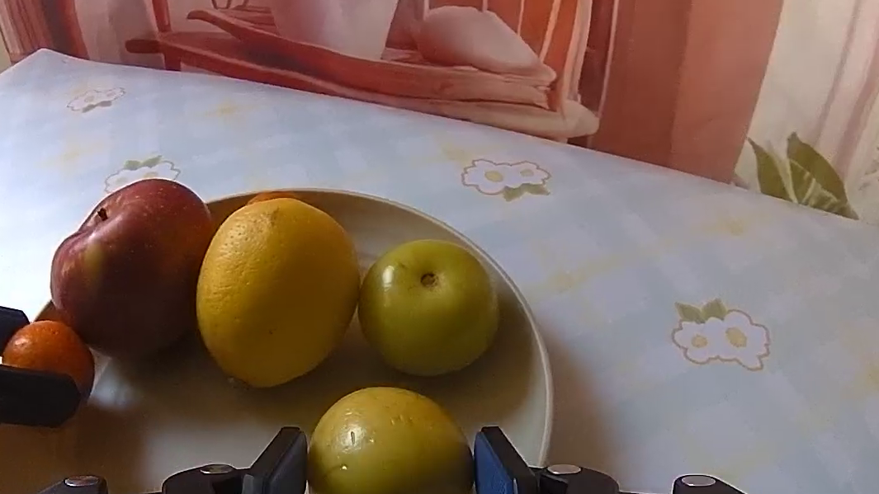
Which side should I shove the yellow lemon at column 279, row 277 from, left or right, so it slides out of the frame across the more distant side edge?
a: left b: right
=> a
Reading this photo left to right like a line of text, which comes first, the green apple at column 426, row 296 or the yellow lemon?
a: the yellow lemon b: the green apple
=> a
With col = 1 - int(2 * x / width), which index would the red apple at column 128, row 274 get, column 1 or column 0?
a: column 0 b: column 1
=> b
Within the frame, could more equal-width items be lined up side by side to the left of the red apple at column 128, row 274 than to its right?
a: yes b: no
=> b
